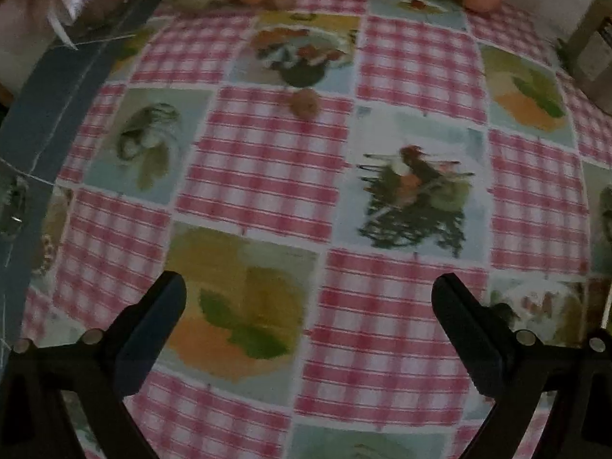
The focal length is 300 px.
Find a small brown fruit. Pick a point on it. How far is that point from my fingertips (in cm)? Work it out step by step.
Where the fingertips would meet: pixel (305, 263), depth ≈ 13.1 cm
Small brown fruit: pixel (305, 102), depth ≈ 24.1 cm
Ahead = object depth - fingertip depth = 24.1 - 13.1 = 11.0 cm
Right of the fingertips ≈ -0.1 cm
Down from the fingertips ≈ -10.5 cm
Distance = sqrt(ahead^2 + right^2 + down^2) = sqrt(11.0^2 + (-0.1)^2 + (-10.5)^2) = 15.2 cm
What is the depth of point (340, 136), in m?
0.232
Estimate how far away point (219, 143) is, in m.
0.237
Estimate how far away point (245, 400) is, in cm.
16.3
